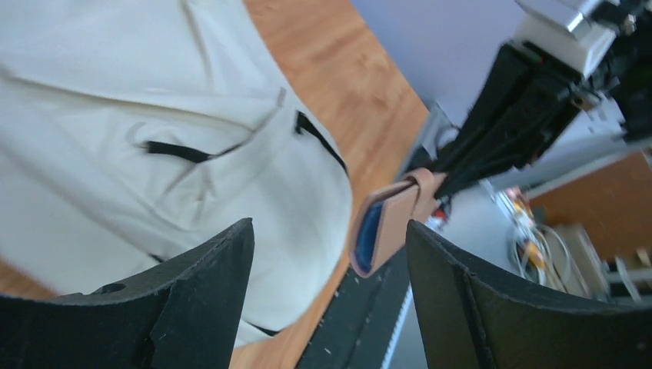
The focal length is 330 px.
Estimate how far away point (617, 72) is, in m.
0.261
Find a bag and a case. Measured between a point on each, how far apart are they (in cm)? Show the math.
Bag: at (115, 101), depth ≈ 25.1 cm
Case: at (389, 227), depth ≈ 25.0 cm
Gap in the image plane ≈ 22.9 cm
Depth gap = 25.1 − 25.0 = 0.1 cm
Total distance = √(gap in the image plane² + depth gap²) = √(22.9² + 0.1²) = 22.9 cm
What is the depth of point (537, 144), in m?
0.267
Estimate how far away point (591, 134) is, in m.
0.494
